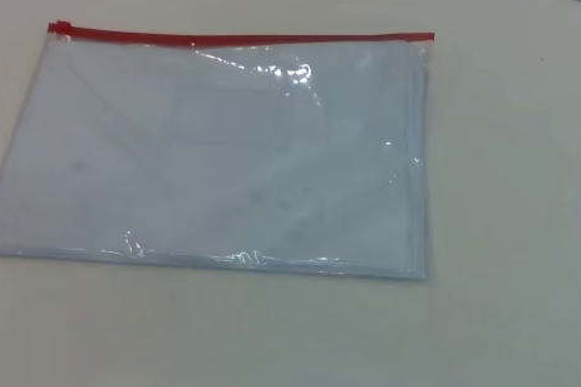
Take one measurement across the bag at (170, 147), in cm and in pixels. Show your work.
Real span ≈ 31.1 cm
Opposite edges: (12, 142), (423, 156)
Span in the image = sqrt((423 - 12)^2 + (156 - 142)^2) = 411 px
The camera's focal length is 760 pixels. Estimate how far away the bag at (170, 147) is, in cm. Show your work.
Depth = focal length * real span / span in the image = 760 * 31.1 / 411 = 57.5 cm
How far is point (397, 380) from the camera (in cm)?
50.4
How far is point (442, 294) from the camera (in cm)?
54.0
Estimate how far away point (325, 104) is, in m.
0.623
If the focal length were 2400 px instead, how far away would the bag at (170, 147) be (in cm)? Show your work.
Depth = focal length * real span / span in the image = 2400 * 31.1 / 411 = 181.6 cm
